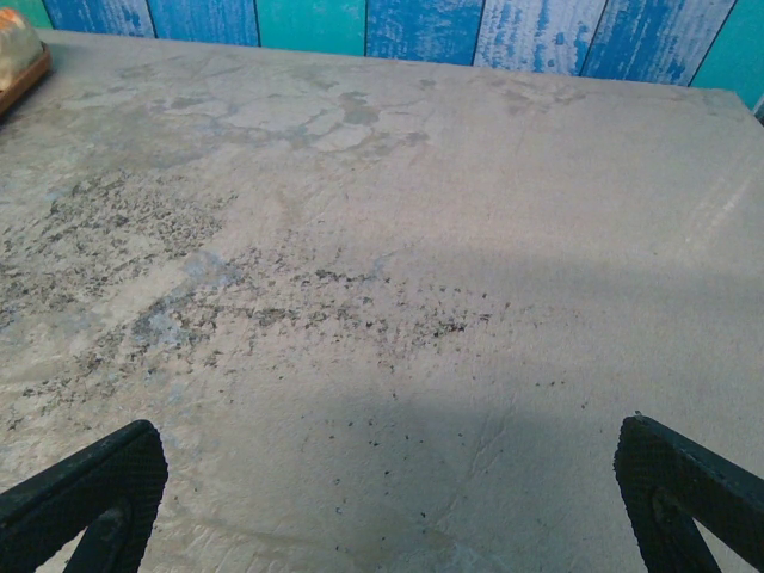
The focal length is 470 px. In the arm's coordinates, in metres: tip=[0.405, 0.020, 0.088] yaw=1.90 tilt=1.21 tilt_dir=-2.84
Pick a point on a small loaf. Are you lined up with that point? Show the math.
Small loaf: pixel (19, 50)
Going straight down, the gripper lands at: (372, 542)
Offset right in the picture ~ -0.252 m
Offset up in the picture ~ 0.290 m
Picture right, in the arm's axes = (cos(yaw), sin(yaw)) = (cos(1.90), sin(1.90)) = (-0.323, 0.946)
Picture up, in the arm's axes = (-sin(yaw), cos(yaw)) = (-0.946, -0.323)
Move = offset right * picture right + offset up * picture up = -0.252 * (-0.323, 0.946) + 0.290 * (-0.946, -0.323) = (-0.193, -0.332) m
Target = tip + move = (0.405, 0.020) + (-0.193, -0.332) = (0.212, -0.312) m
Distance to move = sqrt((-0.193)**2 + (-0.332)**2) = 0.384 m
Lined up (within 0.02 m)? 0.384 >= 0.02, so no
